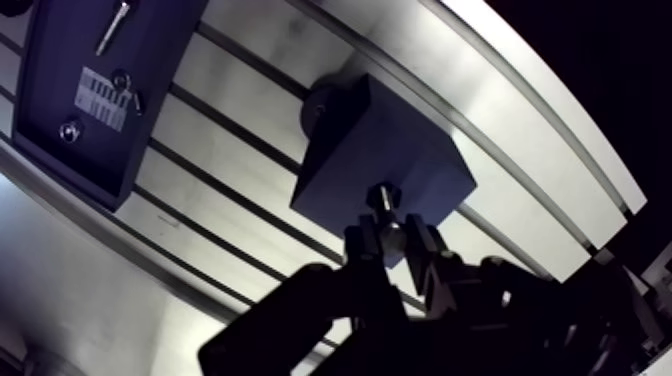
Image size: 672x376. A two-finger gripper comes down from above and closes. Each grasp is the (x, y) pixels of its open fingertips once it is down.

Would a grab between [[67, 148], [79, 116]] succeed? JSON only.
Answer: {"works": false, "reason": "blocked"}

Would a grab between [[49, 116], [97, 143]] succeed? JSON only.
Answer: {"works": true}

